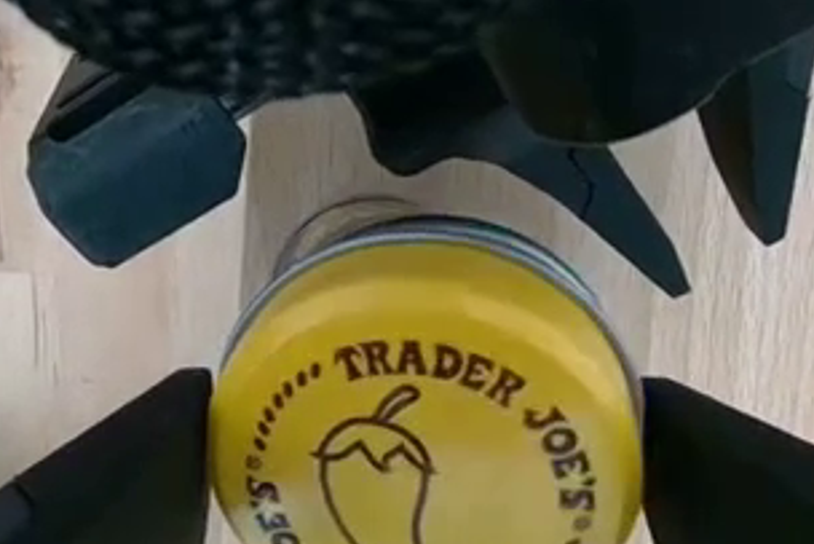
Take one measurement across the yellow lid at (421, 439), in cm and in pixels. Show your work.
True size ≈ 4.6 cm
Endpoints: (212, 439), (638, 439)
Apparent size = 638 - 212 = 426 px
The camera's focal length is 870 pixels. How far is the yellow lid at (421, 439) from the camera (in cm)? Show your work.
Distance = focal length × true size / apparent size = 870 × 4.6 / 426 = 9.4 cm
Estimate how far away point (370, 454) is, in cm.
9.3
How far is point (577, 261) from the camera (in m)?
0.208
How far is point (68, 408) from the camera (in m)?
0.357
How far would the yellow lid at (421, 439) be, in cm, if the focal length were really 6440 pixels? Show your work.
Distance = focal length × true size / apparent size = 6440 × 4.6 / 426 = 69.5 cm
